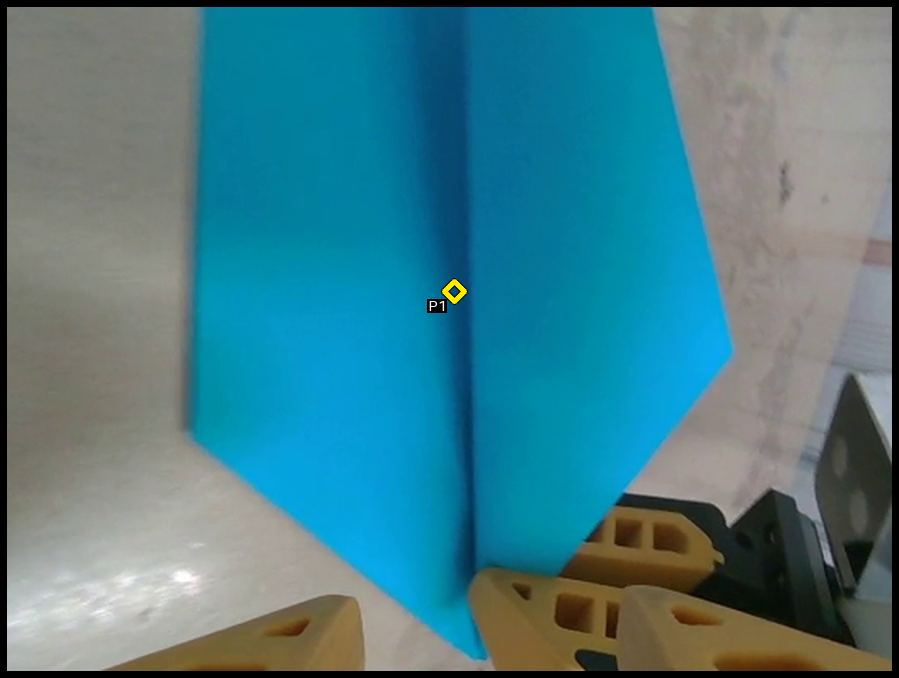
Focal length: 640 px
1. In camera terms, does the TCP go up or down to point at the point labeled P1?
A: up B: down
A
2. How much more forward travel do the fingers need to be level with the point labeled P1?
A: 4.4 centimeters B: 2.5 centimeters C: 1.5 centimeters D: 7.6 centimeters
D
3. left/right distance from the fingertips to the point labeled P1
0.7 centimeters left
